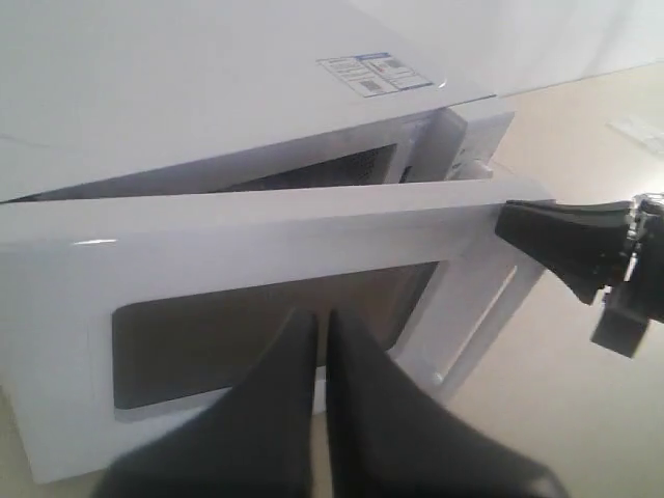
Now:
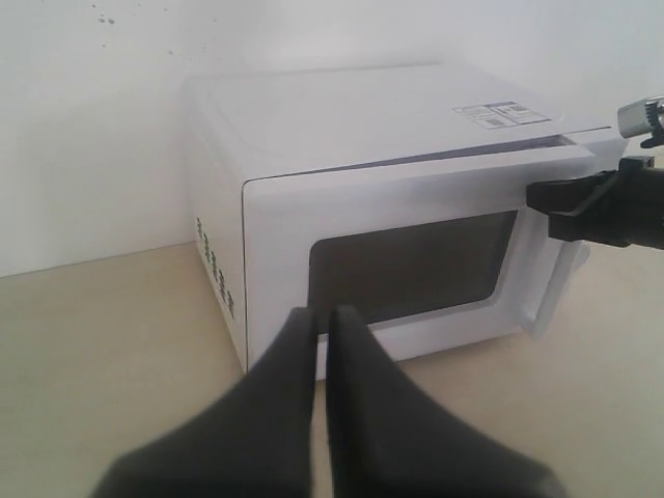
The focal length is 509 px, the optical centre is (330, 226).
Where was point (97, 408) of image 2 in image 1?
out of view
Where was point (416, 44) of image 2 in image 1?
out of view
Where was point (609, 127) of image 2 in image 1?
[495, 95]
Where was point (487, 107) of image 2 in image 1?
[358, 60]
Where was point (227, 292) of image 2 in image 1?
out of view
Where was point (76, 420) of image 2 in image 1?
out of view
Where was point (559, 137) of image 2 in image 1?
[445, 110]
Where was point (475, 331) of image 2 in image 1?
hidden
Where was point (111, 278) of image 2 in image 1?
out of view
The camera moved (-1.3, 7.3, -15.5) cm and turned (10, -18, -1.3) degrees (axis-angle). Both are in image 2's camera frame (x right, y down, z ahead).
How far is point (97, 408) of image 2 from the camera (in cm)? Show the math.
Match in image 1: out of view, so can't triangulate
Estimated depth ≈ 52.4 cm
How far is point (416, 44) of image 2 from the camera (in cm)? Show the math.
Match in image 1: out of view, so can't triangulate
Estimated depth ≈ 72.8 cm
